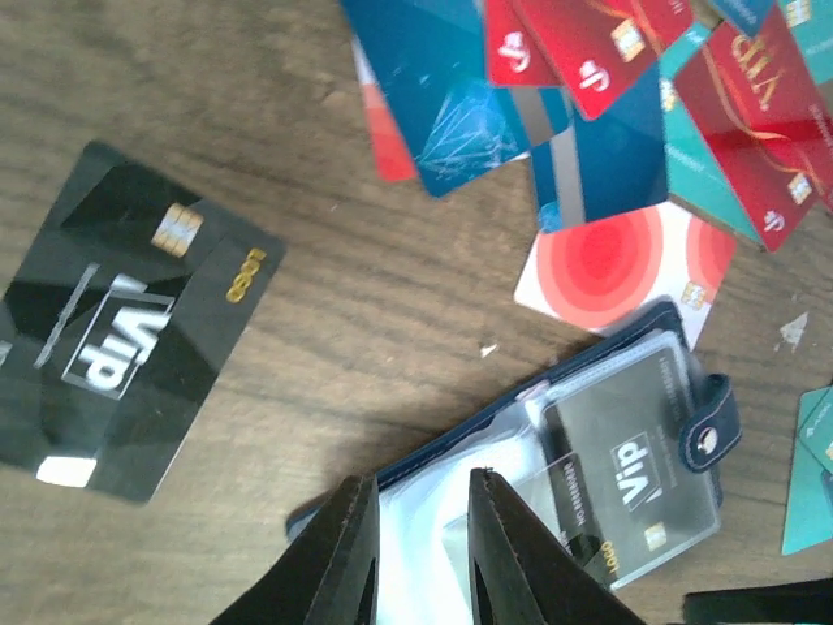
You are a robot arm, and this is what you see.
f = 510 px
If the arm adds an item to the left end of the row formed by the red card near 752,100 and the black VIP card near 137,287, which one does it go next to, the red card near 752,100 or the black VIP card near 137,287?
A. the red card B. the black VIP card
B

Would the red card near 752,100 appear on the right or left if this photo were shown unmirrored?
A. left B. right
B

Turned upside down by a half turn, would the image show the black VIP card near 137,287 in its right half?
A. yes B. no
A

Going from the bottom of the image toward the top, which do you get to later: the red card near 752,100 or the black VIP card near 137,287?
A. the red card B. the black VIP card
A

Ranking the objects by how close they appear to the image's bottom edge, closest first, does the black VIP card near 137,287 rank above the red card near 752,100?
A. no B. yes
B

